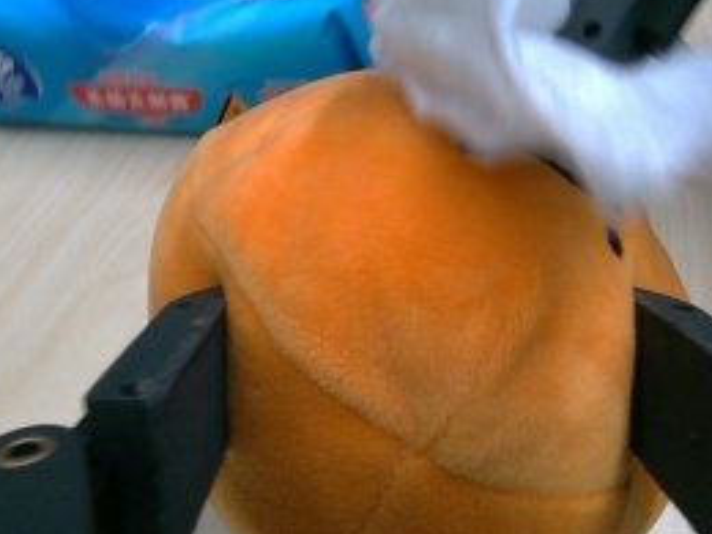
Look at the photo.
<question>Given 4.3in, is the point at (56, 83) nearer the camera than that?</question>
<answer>No.</answer>
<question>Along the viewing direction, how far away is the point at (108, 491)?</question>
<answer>2.6in.</answer>
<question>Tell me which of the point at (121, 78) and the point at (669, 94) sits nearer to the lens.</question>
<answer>The point at (669, 94).</answer>
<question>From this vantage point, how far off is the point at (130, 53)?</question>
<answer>9.7in.</answer>
